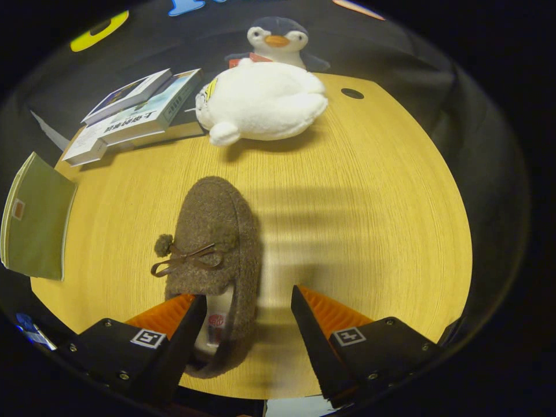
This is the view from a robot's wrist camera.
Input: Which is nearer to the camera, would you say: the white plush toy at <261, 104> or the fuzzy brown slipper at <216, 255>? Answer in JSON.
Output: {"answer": "fuzzy brown slipper"}
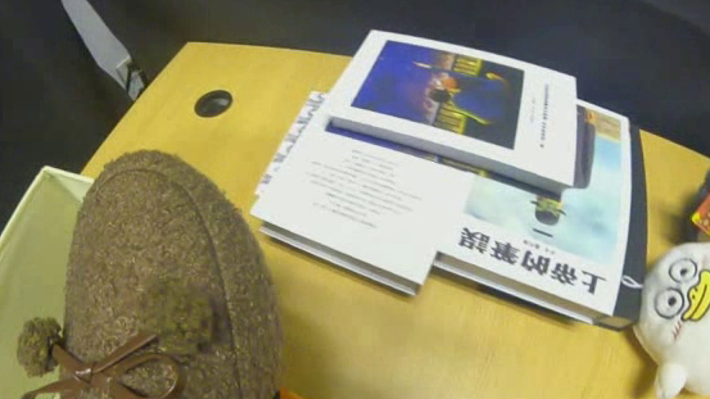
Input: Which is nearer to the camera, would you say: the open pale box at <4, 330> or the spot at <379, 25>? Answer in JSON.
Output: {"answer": "open pale box at <4, 330>"}
